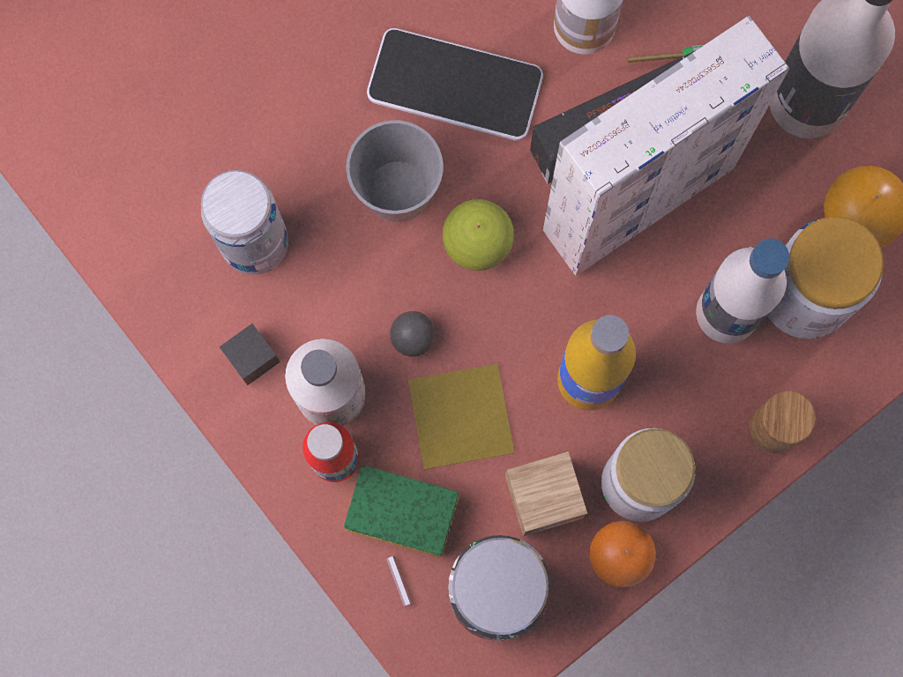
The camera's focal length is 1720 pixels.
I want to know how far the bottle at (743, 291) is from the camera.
1.47 m
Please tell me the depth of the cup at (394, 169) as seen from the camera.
1.66 m
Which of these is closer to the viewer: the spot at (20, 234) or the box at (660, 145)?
the box at (660, 145)
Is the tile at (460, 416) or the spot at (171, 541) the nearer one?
the tile at (460, 416)
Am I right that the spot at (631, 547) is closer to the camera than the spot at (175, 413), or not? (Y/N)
Y
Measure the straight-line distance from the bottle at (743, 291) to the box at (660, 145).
0.17 m
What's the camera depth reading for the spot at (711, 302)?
1.54 m
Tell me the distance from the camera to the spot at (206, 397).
1.62 m
